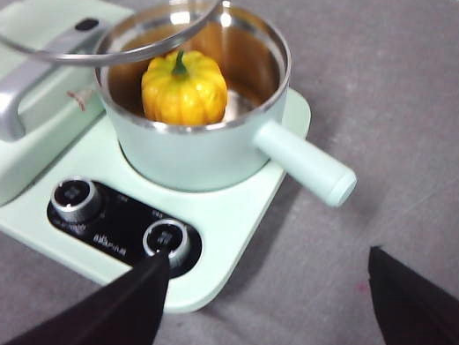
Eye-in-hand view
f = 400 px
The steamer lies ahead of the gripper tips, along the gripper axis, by 180 millimeters.
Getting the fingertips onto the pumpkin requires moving 73 millimeters to the left, 9 millimeters up and 245 millimeters forward.
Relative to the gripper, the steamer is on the left.
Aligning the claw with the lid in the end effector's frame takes 181 millimeters to the left and 74 millimeters up.
